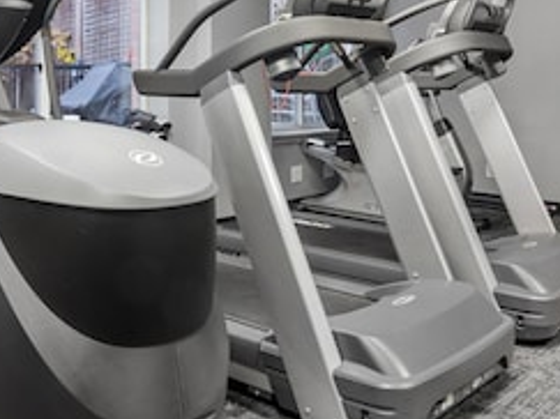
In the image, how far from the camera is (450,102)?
23.4 ft

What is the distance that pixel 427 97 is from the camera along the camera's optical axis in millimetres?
4901

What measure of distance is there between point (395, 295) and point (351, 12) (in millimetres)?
1077

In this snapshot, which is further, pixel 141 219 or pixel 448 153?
pixel 448 153

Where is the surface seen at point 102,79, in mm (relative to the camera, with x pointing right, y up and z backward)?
(-1109, 818, -4585)

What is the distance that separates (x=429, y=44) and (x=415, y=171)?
0.63 meters

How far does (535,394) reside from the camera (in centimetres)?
289

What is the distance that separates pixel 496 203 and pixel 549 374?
3.36 m

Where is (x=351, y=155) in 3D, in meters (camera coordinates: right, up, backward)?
(0.51, 0.40, -5.41)

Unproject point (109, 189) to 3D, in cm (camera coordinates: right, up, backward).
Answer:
(-37, 5, -161)

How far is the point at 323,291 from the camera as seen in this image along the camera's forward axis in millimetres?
3428

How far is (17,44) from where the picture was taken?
2.34 m

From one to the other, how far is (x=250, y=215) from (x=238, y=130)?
28 centimetres

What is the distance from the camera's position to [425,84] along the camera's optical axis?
4.13 metres

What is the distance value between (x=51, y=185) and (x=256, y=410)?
1.42 meters

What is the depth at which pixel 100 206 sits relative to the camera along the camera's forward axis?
5.26 ft

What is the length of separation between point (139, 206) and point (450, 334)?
1.40m

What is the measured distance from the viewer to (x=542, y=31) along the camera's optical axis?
6.38 m

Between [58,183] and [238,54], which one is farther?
[238,54]

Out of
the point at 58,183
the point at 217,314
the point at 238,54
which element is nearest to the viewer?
the point at 58,183

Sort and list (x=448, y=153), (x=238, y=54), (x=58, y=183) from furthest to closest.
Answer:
(x=448, y=153)
(x=238, y=54)
(x=58, y=183)

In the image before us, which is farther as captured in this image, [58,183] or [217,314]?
[217,314]

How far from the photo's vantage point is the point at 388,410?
7.73 feet
